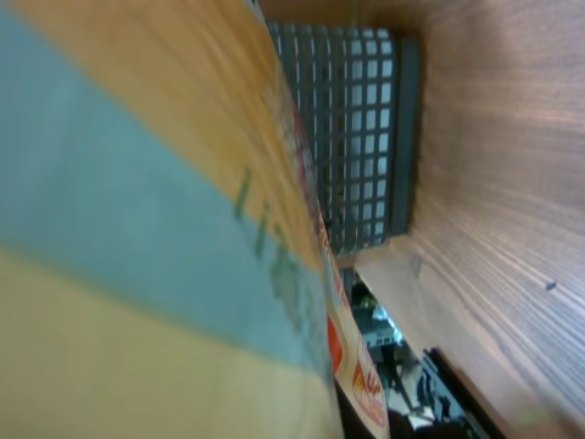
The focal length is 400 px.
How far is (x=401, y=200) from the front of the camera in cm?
64.9

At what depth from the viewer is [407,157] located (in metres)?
0.624

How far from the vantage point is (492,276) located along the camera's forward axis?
45.9cm

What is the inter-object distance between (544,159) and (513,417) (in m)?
0.289

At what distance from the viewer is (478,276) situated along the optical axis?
48.6cm

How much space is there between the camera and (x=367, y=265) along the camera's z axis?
903mm

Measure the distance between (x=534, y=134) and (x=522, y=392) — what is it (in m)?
0.270

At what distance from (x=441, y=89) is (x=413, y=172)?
0.464 feet

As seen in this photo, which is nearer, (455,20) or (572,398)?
(572,398)

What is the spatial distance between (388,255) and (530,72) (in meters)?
0.450

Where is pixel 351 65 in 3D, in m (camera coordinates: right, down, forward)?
(0.081, -0.212, 0.547)

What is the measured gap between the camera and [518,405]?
1.440 ft

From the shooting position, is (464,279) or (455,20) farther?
(464,279)

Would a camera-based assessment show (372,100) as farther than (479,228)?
Yes

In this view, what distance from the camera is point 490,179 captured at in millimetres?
443

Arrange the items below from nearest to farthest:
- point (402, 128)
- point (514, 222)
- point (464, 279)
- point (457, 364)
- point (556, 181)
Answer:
point (556, 181), point (514, 222), point (464, 279), point (457, 364), point (402, 128)

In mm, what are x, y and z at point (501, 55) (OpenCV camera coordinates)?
(212, -166, 406)

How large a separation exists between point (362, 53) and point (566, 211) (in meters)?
0.329

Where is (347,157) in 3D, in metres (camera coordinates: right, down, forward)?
(0.083, -0.092, 0.597)

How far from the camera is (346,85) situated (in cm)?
55.4

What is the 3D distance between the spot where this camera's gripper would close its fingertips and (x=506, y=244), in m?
0.407

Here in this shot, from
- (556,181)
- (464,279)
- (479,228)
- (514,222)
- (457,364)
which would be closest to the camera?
(556,181)

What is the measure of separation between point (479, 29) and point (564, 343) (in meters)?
0.330

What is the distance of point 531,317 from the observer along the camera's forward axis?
402 millimetres

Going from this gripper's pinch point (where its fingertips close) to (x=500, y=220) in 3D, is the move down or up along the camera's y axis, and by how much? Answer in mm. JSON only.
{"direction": "up", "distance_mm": 34}

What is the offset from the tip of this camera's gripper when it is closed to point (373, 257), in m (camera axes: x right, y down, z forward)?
(0.177, 0.048, 0.765)
